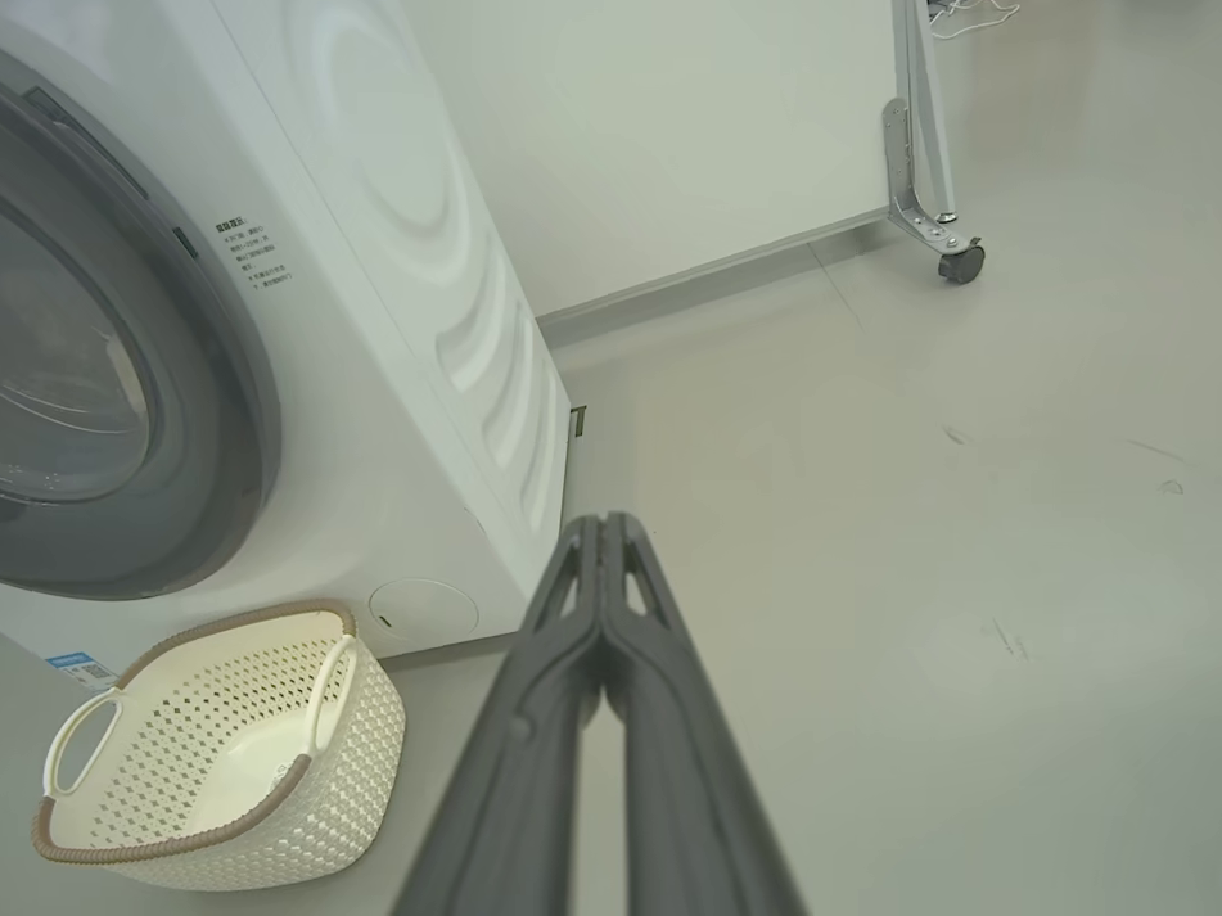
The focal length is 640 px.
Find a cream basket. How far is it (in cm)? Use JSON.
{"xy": [222, 734], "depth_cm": 66.9}
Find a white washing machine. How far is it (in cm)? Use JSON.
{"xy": [176, 387], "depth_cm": 45.0}
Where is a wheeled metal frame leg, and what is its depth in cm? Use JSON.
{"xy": [959, 249], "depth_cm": 90.1}
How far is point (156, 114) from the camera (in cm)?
35.1
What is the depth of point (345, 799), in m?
0.502
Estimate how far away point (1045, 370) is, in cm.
72.8
